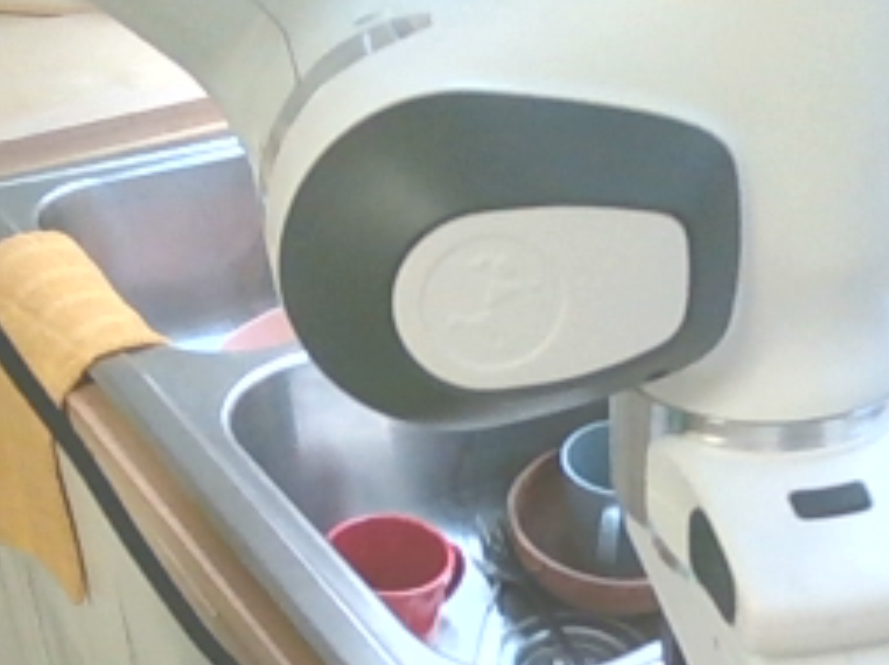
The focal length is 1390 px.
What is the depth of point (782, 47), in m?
0.316
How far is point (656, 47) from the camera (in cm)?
31.5
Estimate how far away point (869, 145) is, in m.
0.330
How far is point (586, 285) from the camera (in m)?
0.319
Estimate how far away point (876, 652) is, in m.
0.366
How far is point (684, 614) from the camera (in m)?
0.469
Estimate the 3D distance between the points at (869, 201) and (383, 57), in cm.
12.2
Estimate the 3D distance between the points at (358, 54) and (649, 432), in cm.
12.8
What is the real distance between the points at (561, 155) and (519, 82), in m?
0.021
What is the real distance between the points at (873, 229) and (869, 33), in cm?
4.7
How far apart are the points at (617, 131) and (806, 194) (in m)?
0.053
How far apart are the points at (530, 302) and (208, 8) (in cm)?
14.7
